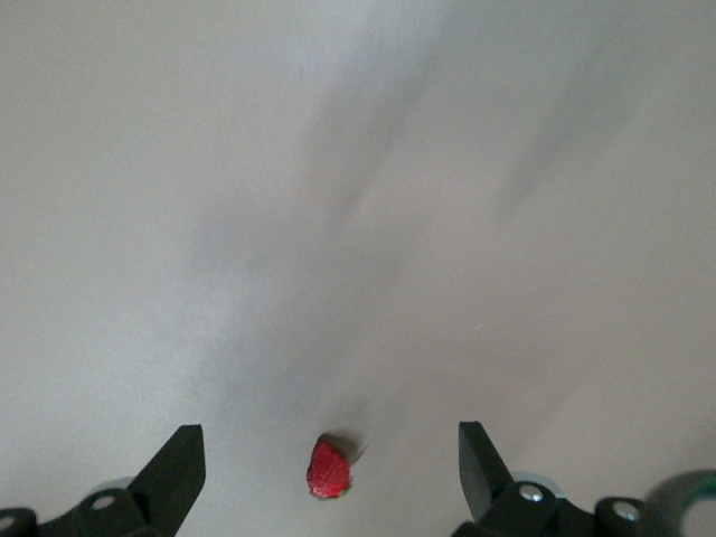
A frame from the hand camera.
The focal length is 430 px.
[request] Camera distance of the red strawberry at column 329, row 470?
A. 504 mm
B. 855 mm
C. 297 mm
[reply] C.
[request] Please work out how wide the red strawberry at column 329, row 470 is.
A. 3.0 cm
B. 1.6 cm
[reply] A.
